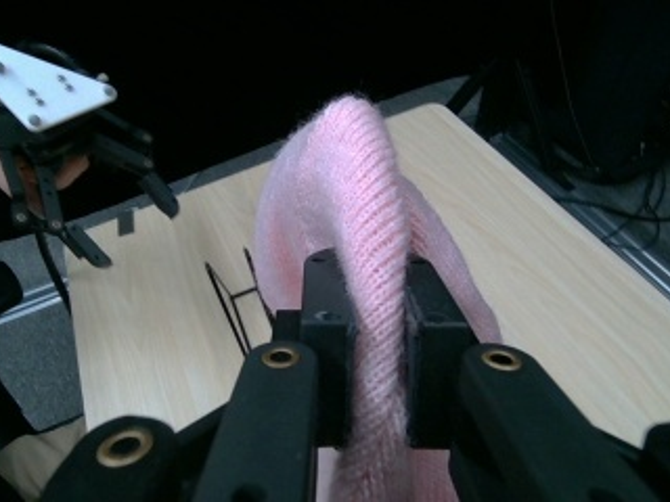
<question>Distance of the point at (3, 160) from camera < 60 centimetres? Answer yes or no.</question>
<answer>yes</answer>
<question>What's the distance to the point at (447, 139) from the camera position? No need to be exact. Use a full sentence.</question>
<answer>The distance from the camera to the point at (447, 139) is 68 centimetres.</answer>
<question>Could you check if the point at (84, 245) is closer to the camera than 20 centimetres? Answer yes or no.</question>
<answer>no</answer>
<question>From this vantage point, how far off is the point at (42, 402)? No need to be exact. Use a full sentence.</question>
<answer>The z-distance from the camera to the point at (42, 402) is 112 centimetres.</answer>
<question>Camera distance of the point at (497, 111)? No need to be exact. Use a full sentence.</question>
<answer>Measured from the camera, the point at (497, 111) is 161 centimetres away.</answer>
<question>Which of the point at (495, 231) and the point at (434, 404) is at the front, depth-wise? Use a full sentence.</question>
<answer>Checking the point at (495, 231) against the point at (434, 404), the one with less depth is the point at (434, 404).</answer>
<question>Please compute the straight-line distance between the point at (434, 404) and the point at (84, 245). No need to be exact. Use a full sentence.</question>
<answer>The distance of the point at (434, 404) from the point at (84, 245) is about 32 centimetres.</answer>
